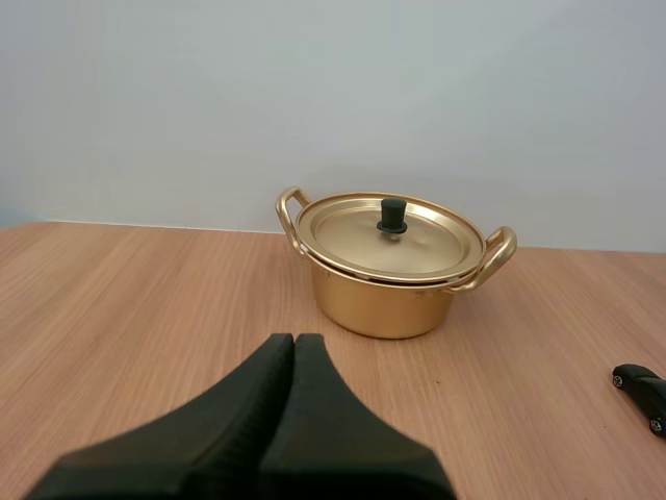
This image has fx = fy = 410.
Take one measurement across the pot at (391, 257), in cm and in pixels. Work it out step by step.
Real span: about 12.4 cm
Edge pixels: (389, 338), (398, 194)
Span in pixels = sqrt((398 - 389)^2 + (338 - 194)^2) = 144 px
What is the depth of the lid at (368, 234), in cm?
34.8
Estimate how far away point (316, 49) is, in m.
0.406
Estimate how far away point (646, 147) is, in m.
0.466
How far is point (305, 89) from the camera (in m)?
0.424
